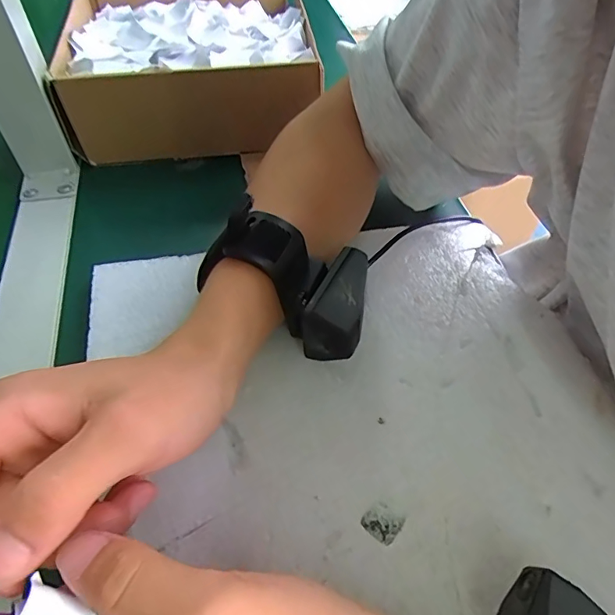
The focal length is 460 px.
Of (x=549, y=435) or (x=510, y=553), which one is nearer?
(x=510, y=553)

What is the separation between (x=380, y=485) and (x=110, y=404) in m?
0.13

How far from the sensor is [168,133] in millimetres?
380

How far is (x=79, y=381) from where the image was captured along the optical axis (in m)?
0.16

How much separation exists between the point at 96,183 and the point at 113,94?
0.07 m

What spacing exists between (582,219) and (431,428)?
136mm

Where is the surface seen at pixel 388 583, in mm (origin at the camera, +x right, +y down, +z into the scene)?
(35, 120, 195)

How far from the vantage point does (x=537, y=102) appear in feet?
0.75

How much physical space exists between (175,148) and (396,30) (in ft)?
0.66

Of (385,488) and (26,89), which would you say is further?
(26,89)

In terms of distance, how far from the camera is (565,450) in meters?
0.23

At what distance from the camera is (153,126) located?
1.227ft

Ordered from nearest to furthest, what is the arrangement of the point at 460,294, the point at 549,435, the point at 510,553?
the point at 510,553, the point at 549,435, the point at 460,294

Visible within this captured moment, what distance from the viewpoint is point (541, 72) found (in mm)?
222

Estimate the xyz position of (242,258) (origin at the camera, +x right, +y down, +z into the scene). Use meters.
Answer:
(-0.033, -0.024, 0.236)

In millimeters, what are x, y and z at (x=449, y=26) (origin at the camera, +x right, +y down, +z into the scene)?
(74, -146, 246)

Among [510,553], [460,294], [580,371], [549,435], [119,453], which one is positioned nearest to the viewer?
[119,453]

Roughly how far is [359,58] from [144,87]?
0.16m

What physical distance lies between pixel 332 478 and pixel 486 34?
0.23 m

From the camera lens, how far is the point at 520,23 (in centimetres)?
22.4

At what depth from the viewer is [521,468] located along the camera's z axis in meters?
0.23

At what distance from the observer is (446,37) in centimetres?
25.0
